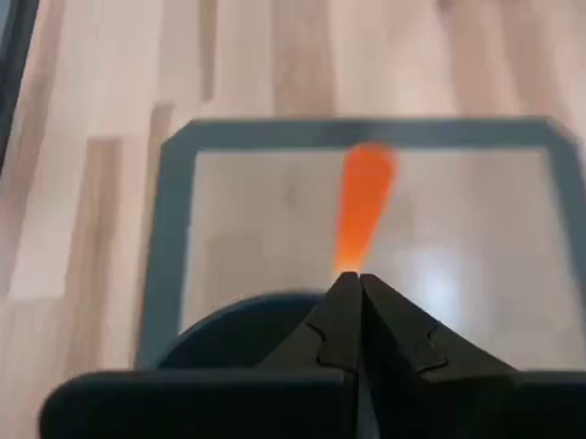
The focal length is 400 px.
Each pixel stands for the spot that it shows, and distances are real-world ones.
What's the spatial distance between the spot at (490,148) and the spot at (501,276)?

About 9.1 centimetres.

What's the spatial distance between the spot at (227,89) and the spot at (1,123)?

About 15.8 centimetres.

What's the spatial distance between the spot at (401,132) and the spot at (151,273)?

About 19.1 centimetres.

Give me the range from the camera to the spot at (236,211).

About 26.3 centimetres.

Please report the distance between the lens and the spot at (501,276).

About 23.9 centimetres.

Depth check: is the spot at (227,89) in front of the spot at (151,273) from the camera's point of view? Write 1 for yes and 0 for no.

0

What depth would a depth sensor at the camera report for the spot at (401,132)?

About 27.6 centimetres.

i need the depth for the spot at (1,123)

About 29.1 centimetres.

